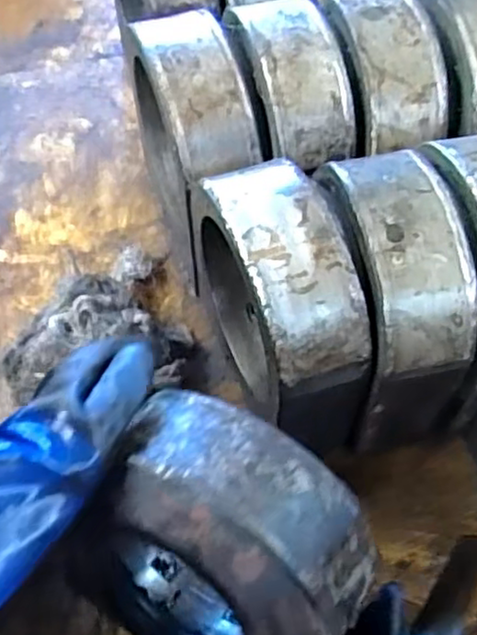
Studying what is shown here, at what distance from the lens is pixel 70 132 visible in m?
0.96

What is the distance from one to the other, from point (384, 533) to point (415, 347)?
0.687 feet

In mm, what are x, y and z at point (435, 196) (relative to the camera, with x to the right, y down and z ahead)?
(159, -97, 548)

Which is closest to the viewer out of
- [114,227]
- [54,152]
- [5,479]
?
[5,479]

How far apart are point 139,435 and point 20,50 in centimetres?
84.0

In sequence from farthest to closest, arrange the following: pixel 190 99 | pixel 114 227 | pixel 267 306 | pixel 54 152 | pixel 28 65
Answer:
pixel 28 65
pixel 54 152
pixel 114 227
pixel 190 99
pixel 267 306

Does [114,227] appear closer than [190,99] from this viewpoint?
No

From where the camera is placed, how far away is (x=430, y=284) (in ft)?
1.72

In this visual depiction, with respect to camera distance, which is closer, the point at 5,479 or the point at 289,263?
the point at 5,479

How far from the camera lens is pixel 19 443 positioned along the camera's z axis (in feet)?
1.30

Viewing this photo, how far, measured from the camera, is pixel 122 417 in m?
0.43

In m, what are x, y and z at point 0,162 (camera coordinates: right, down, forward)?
(-0.323, -0.208, 0.934)

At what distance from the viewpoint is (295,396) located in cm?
54.5

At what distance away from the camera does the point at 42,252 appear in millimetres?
844

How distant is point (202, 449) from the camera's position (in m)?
0.43

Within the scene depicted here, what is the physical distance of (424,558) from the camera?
0.63 meters

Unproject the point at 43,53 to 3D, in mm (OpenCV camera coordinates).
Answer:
(-300, -404, 1074)

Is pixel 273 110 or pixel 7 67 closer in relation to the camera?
pixel 273 110

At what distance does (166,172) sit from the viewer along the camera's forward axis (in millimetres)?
833

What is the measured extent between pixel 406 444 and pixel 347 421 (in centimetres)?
9.8

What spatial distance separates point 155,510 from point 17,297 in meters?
0.47

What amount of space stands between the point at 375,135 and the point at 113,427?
40.8 centimetres

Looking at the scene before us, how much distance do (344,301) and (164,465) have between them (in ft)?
0.64
